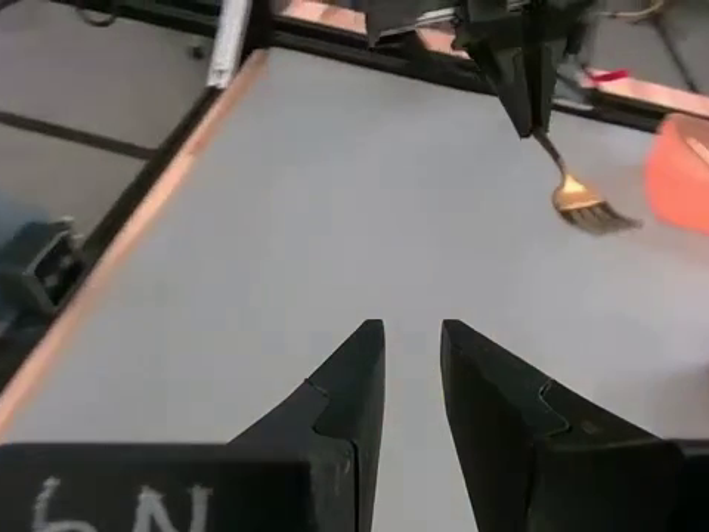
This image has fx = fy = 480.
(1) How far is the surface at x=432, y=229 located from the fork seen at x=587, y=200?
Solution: 194 mm.
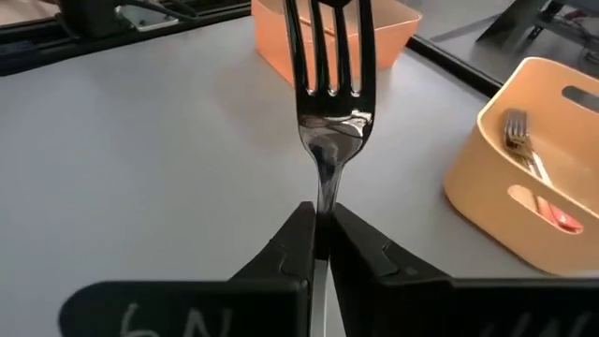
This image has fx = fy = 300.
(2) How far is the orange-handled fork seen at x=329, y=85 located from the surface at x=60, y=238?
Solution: 221 mm.
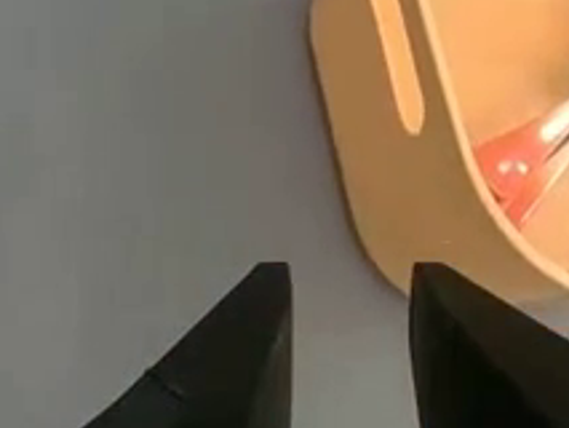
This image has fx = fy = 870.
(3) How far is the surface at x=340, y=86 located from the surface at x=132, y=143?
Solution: 63 mm.
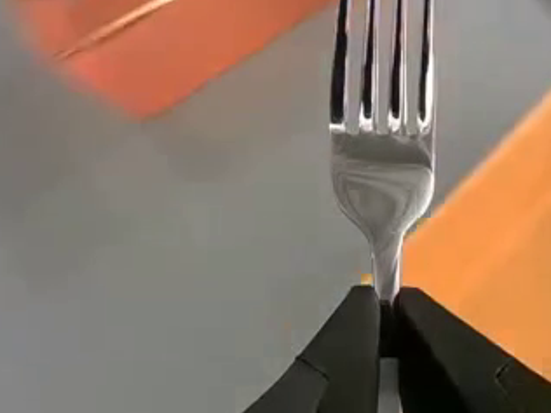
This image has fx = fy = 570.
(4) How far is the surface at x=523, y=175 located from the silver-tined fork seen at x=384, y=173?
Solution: 119 mm.
